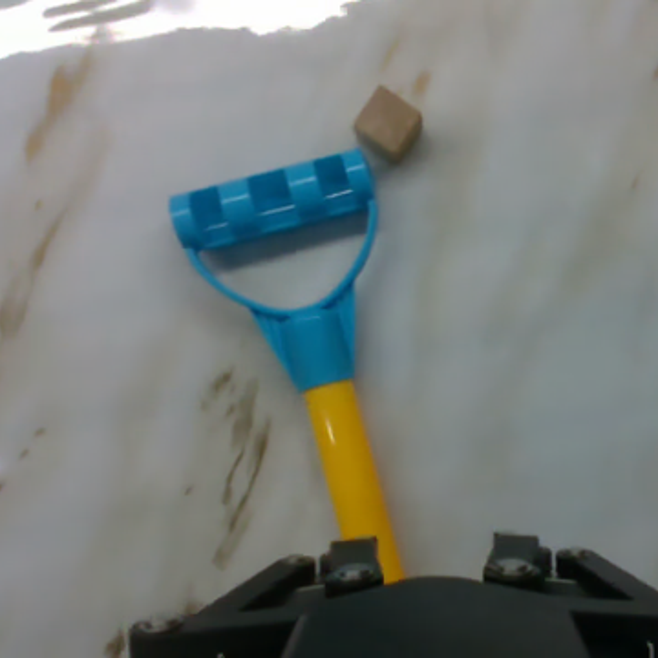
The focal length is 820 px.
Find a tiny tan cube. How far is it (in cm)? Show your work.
Location: (388, 125)
Edges: (365, 109), (413, 142)
Apparent span = √((413 − 365)² + (142 − 109)²) = 58 px
Real span ≈ 2.2 cm
Distance from the camera = focal length × real span ÷ apparent span = 820 × 2.2 ÷ 58 = 31.1 cm
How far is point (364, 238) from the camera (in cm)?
31.3
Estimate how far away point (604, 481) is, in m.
0.318
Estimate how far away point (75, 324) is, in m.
0.322
